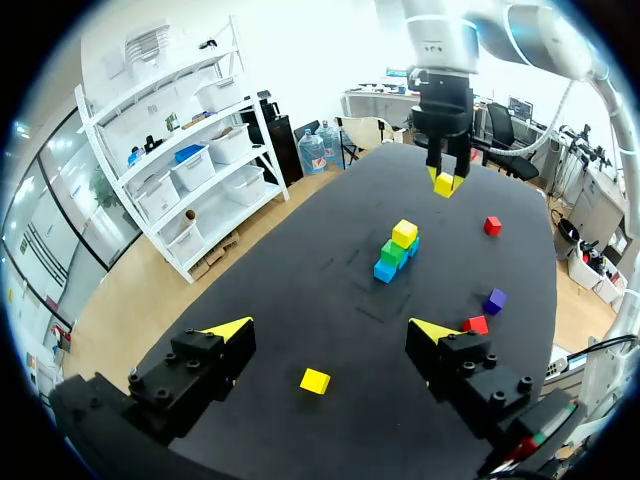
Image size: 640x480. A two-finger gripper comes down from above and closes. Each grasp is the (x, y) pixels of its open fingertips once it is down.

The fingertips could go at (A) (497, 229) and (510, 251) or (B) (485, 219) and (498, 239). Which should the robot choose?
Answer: B

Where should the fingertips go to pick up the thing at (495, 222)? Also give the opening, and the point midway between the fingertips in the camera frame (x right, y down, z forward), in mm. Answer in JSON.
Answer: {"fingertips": [[481, 219], [493, 240]], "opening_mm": 70, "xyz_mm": [365, -35, 388]}

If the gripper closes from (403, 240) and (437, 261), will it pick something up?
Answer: No

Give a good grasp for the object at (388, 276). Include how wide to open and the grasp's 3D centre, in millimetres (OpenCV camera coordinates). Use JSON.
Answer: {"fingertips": [[384, 233], [417, 253]], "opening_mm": 70, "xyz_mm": [119, -2, 340]}

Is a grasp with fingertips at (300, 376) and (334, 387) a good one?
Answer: Yes

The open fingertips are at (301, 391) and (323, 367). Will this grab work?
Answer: Yes

